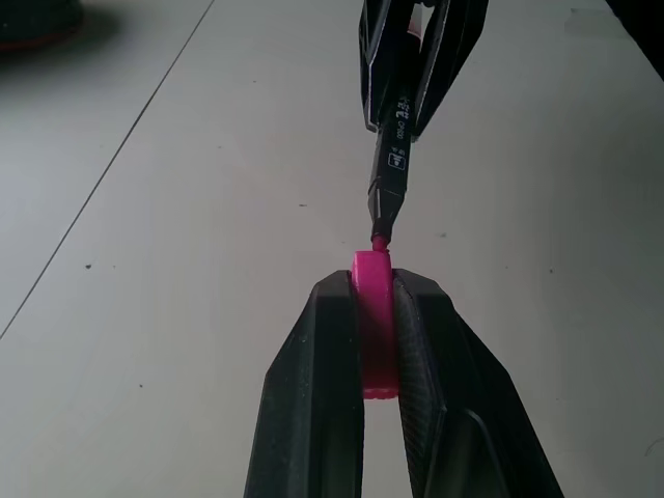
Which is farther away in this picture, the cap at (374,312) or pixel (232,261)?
pixel (232,261)
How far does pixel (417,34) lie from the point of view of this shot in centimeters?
13 cm
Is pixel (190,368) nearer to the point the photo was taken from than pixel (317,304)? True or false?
false
